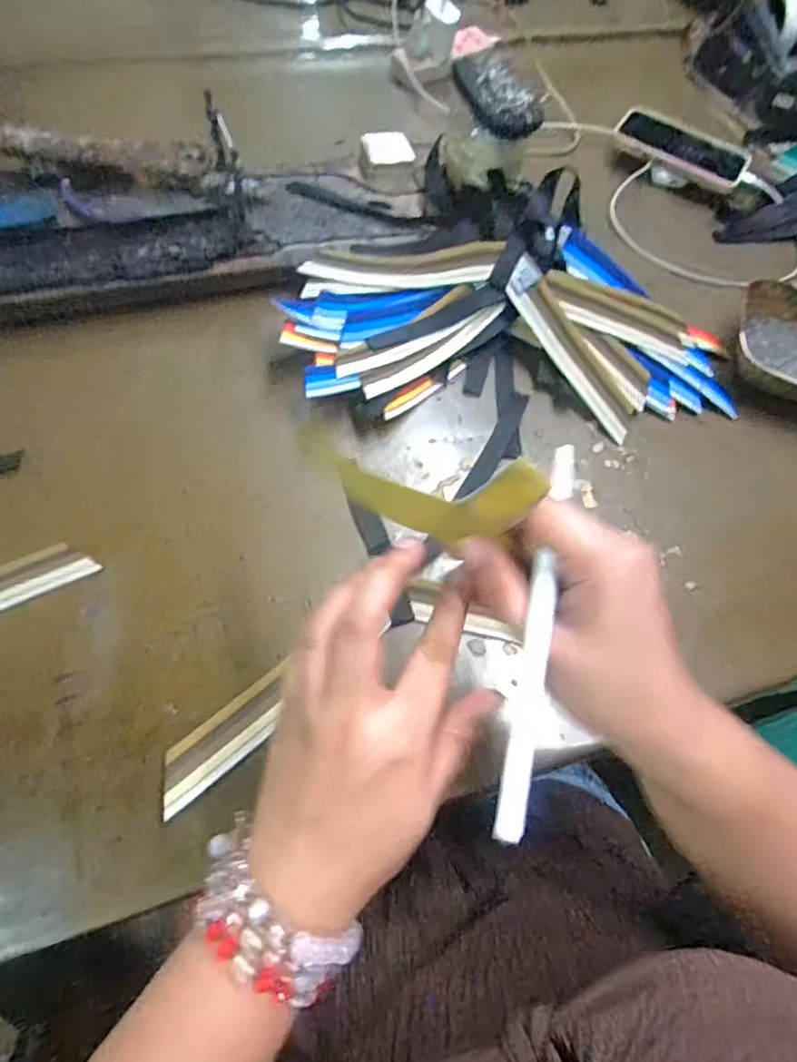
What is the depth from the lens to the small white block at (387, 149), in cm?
54.6
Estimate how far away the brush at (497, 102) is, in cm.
46.6
